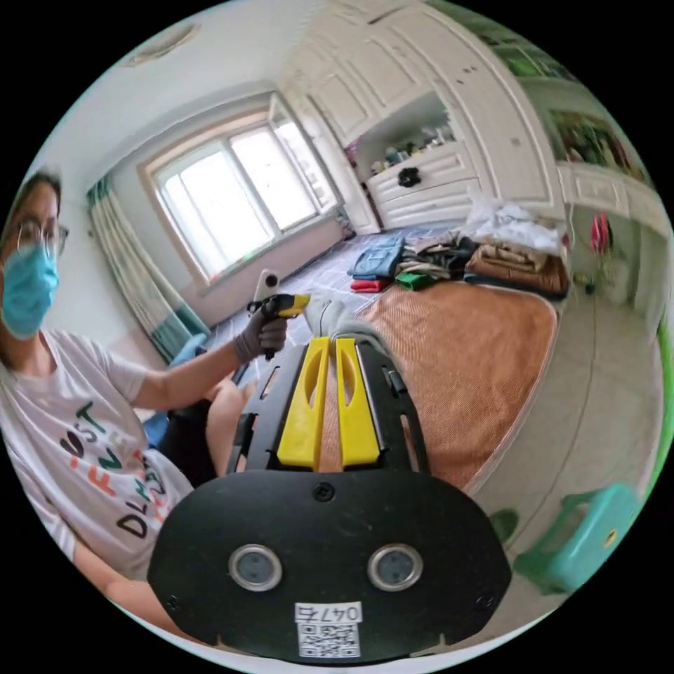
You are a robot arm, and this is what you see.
The range from the camera to the surface at [298, 241] is 1.95 m.
The distance from the camera to the surface at [375, 434] is 0.07 m.
The camera sees the surface at [369, 216] at a depth of 1.60 m.
The depth of the surface at [301, 278] is 1.75 m.
In camera coordinates, the surface at [379, 197] has a depth of 1.41 m.
Looking through the camera, the surface at [192, 212] is about 1.52 m away.
The surface at [191, 413] lies at roughly 0.44 m from the camera.
